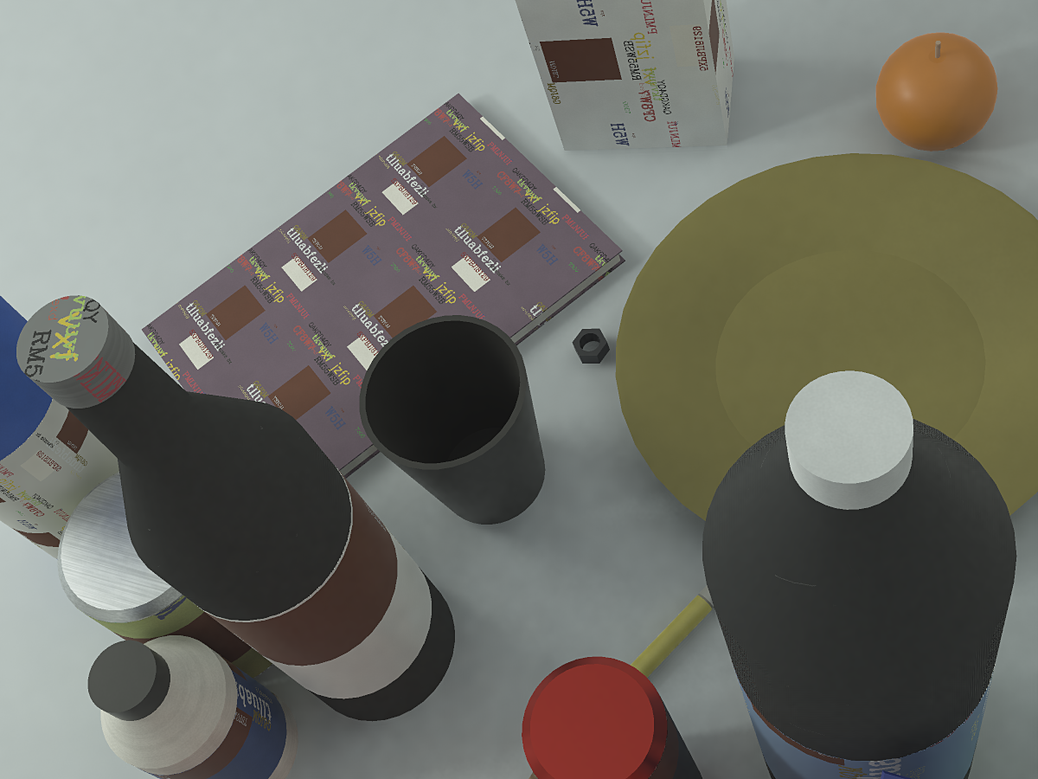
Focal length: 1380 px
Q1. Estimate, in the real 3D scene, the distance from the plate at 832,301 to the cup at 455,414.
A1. 19.8 centimetres.

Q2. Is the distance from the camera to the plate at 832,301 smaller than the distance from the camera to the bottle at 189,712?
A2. Nope.

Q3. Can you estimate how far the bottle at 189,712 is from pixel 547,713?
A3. 16.6 centimetres.

